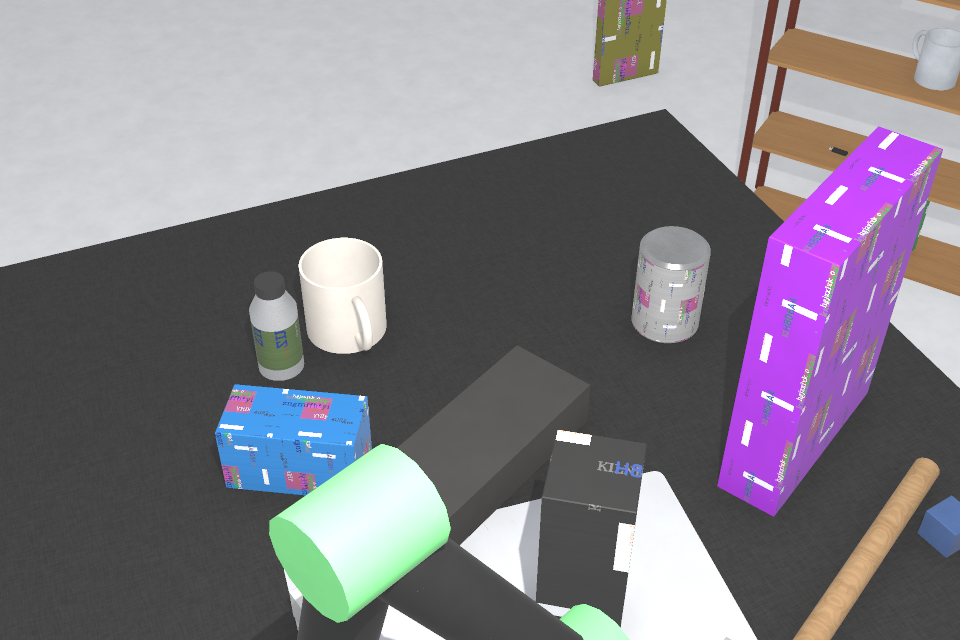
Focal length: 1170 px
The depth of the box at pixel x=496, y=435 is 43 inches.
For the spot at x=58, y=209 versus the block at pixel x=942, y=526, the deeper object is the spot at x=58, y=209.
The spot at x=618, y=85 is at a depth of 119 inches.
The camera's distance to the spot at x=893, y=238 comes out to 40 inches.
